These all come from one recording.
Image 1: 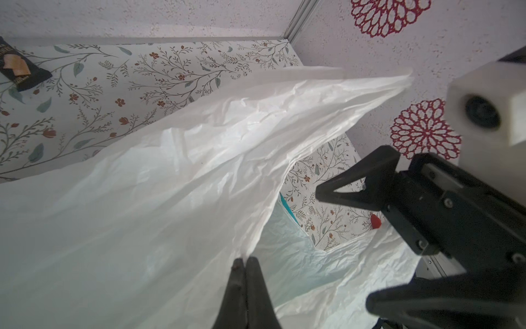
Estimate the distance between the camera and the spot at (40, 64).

0.320 metres.

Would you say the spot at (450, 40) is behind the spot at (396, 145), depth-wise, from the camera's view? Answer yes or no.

No.

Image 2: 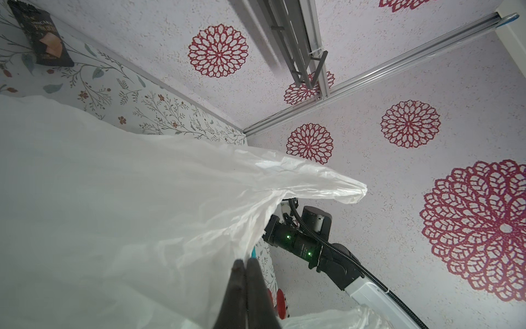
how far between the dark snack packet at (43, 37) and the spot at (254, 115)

0.665 metres.

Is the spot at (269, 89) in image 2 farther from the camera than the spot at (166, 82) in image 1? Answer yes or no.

Yes.

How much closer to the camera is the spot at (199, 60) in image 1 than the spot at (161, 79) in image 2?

0.069 metres.

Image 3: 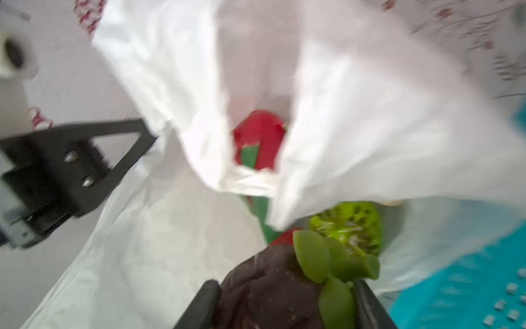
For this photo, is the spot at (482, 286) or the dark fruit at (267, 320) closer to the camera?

The dark fruit at (267, 320).

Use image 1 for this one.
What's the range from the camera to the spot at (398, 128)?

0.577 metres.

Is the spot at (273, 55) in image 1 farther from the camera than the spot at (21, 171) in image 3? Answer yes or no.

Yes.

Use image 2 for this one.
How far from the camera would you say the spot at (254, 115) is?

0.854 metres.

